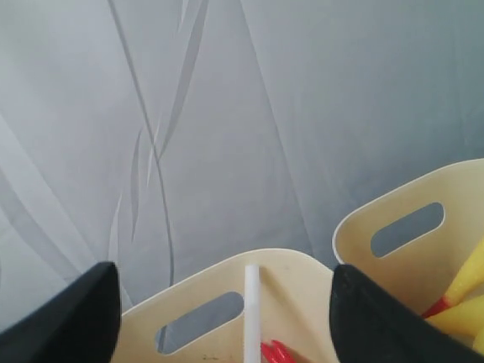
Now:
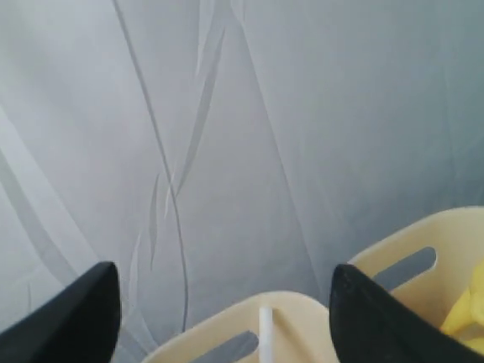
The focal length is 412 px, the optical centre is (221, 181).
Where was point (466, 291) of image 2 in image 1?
[478, 247]
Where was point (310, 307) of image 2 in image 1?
[302, 263]
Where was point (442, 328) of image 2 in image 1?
[448, 293]
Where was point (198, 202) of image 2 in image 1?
[184, 164]
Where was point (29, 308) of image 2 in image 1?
[1, 278]
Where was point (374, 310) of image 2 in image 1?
on the gripper
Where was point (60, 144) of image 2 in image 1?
[27, 93]
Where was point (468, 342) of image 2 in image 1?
[481, 299]
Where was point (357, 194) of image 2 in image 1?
[357, 160]
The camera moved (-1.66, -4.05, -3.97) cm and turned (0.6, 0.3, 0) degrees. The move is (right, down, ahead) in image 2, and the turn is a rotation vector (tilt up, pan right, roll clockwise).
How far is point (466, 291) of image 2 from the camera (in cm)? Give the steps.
In image 1: (478, 247)
Lens distortion: small
Corrected for the turn = (478, 247) rotated by (-0.6, -0.3, 0) degrees = (475, 251)
Shift in y = 251 - 291 = -40 px
Pixels from centre = 251 - 181 = 70 px
Depth = (focal length * move down - pixels from centre * move ahead) / shift = (412 * (-4.05) - 70 * (-3.97)) / (-40) = (-1668.6 - (-277.9)) / (-40) = -1390.7 / (-40) = 34.8 cm
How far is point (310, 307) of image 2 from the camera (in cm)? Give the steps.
In image 1: (302, 263)
Lens distortion: small
Corrected for the turn = (302, 263) rotated by (-0.6, -0.3, 0) degrees = (300, 267)
Shift in y = 267 - 307 = -40 px
Pixels from centre = 267 - 181 = 86 px
Depth = (focal length * move down - pixels from centre * move ahead) / shift = (412 * (-4.05) - 86 * (-3.97)) / (-40) = (-1668.6 - (-341.42)) / (-40) = -1327.18 / (-40) = 33.2 cm
